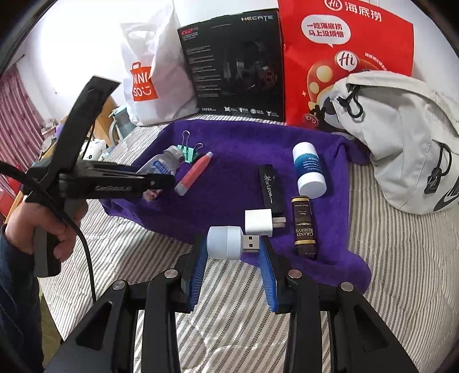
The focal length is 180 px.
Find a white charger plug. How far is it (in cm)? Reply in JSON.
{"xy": [258, 221], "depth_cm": 17.9}
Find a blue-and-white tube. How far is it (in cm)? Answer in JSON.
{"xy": [308, 171], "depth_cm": 19.8}
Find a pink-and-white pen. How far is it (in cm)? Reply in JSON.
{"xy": [193, 173], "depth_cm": 25.9}
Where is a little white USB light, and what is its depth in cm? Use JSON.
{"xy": [227, 242], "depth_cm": 10.7}
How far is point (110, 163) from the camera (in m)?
0.191
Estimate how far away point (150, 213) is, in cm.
20.2
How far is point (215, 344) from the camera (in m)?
0.132
